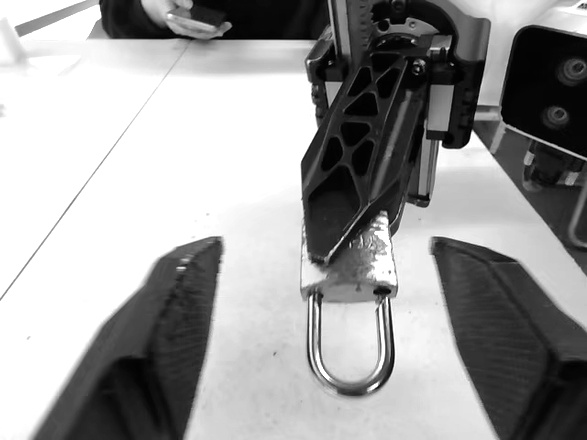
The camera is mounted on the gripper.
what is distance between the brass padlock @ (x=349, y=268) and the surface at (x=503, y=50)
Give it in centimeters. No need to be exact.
about 11 centimetres
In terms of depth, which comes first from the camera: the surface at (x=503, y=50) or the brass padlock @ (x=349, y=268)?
the brass padlock @ (x=349, y=268)
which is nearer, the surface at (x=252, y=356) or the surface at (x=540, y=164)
the surface at (x=540, y=164)
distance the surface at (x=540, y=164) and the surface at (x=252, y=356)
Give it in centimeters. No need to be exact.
about 16 centimetres
